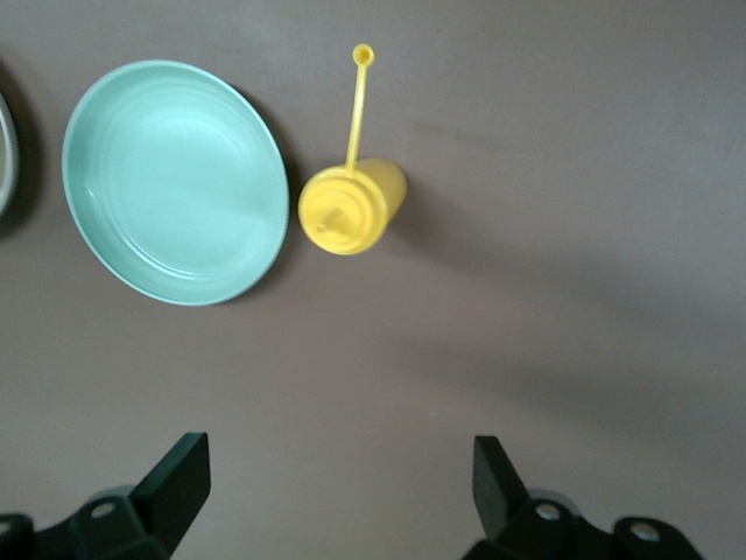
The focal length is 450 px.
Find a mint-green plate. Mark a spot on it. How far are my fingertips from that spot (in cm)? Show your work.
Where the fingertips would meet: at (346, 446), depth ≈ 16.4 cm
Mint-green plate: at (175, 177), depth ≈ 38.9 cm
Ahead = object depth - fingertip depth = 38.9 - 16.4 = 22.5 cm
Right of the fingertips ≈ -16.3 cm
Down from the fingertips ≈ -15.0 cm
Straight-line distance = √(ahead² + right² + down²) = √(22.5² + (-16.3)² + (-15.0)²) = 31.6 cm
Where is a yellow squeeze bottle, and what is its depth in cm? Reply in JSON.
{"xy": [347, 204], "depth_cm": 22.6}
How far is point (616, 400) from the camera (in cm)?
39.7
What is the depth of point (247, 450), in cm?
47.0
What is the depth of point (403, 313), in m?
0.401
